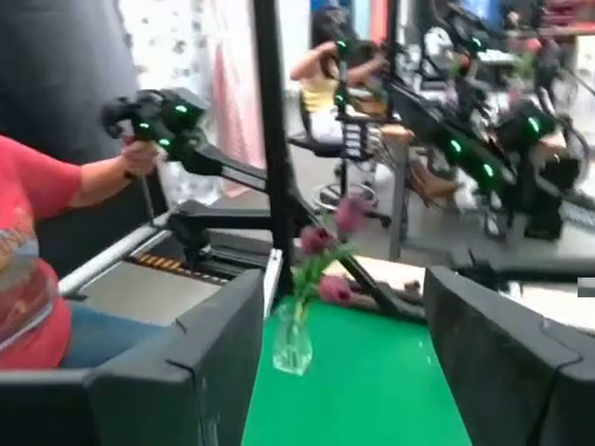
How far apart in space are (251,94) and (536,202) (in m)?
3.391

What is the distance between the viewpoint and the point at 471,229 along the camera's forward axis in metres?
2.408

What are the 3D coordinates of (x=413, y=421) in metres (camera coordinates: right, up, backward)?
(0.168, -0.289, -0.580)

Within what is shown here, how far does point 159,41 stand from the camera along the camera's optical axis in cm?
272.7

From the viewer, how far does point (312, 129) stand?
2.643 meters

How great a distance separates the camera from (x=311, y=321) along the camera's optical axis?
0.791 m

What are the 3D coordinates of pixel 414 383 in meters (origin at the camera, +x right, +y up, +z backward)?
(0.188, -0.257, -0.641)

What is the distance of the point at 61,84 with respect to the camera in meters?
2.154

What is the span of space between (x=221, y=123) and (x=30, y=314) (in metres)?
2.835

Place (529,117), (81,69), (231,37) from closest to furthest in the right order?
1. (529,117)
2. (81,69)
3. (231,37)

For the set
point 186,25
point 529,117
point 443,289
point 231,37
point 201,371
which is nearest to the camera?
point 201,371

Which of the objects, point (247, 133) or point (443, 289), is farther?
point (247, 133)

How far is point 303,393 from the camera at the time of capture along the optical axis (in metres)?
0.638

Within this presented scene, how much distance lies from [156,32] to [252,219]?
2.397 meters

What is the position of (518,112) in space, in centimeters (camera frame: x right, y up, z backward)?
(30.7, 15.4, -55.1)

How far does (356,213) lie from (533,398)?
1.411 feet

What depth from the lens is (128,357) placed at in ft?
0.203

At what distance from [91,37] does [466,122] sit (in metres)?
2.410

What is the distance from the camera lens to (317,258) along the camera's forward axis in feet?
1.557

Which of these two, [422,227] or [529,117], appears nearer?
[529,117]

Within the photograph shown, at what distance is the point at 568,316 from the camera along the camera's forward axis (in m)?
0.731

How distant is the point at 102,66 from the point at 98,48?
96 mm

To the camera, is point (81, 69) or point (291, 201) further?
point (81, 69)
